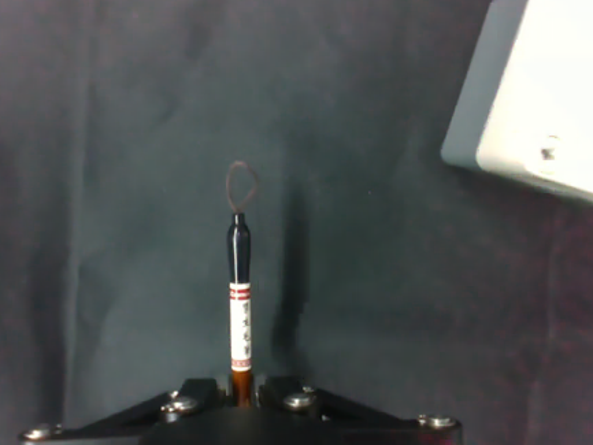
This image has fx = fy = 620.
From the camera's viewpoint, the farther of the spot at pixel (558, 362) and the spot at pixel (104, 37) is the spot at pixel (558, 362).
The spot at pixel (289, 173) sits 26.9 centimetres from the camera.
In this image, the depth of the spot at pixel (211, 341) is roughly 27.8 centimetres.
